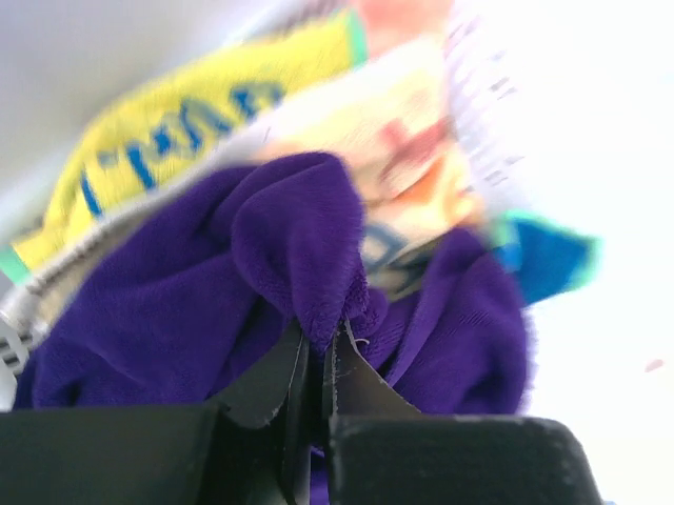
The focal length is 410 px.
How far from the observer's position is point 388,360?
18.4 cm

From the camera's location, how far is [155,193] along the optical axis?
0.563 ft

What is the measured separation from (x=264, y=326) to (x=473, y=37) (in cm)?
26.5

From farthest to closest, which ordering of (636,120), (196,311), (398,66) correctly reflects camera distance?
(636,120) > (398,66) > (196,311)

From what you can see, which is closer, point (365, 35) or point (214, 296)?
point (214, 296)

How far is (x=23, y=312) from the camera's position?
0.176 m

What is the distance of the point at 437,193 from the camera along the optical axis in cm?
21.8

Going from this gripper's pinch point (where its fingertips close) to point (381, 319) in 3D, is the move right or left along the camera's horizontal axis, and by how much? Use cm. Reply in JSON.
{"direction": "right", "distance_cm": 2.5}

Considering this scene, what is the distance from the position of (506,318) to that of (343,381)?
0.131 meters

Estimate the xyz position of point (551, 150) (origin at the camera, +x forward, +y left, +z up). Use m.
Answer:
(0.304, -0.155, 0.078)

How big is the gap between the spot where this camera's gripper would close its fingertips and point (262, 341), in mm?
27

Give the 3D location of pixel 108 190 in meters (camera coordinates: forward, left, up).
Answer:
(0.172, 0.099, 0.027)

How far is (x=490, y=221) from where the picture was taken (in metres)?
0.236

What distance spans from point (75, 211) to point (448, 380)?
0.600 ft

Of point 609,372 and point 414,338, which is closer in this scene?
point 414,338

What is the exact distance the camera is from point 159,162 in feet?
0.573

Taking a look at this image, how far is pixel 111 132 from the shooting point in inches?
7.04

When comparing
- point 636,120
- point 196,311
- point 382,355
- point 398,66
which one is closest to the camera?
point 196,311

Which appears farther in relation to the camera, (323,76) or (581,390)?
(581,390)

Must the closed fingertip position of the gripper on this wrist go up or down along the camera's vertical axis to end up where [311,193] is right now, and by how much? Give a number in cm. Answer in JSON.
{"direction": "up", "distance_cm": 4.7}

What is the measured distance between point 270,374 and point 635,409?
12.96 inches

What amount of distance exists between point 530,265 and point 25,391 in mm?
281

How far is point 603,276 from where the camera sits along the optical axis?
0.304 metres

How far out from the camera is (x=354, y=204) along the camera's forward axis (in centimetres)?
14.4

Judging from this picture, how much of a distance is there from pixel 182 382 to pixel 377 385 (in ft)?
0.336

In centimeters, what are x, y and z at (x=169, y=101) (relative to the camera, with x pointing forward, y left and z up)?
(18.4, 7.9, 7.0)

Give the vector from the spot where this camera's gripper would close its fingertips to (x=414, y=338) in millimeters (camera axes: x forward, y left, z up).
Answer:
(37, -40, -13)
